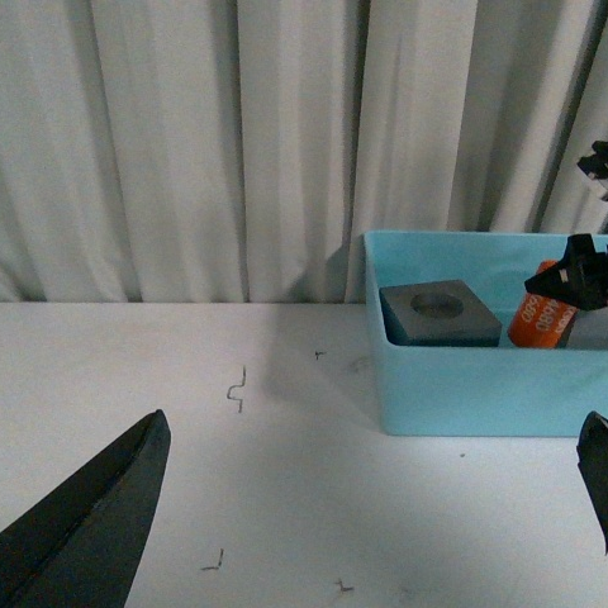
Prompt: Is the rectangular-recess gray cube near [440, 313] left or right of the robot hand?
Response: Right.

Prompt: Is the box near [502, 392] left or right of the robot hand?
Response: Right.

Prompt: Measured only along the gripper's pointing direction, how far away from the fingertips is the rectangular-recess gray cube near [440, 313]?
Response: 13.2 in.

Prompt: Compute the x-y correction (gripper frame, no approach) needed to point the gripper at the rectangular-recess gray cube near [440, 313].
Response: 4.2 in to the right, 6.8 in down.

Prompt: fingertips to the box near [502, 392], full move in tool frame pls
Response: 5.7 in to the right, 7.7 in down, 9.8 in forward.

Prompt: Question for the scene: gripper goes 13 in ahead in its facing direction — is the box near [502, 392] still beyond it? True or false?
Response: False.

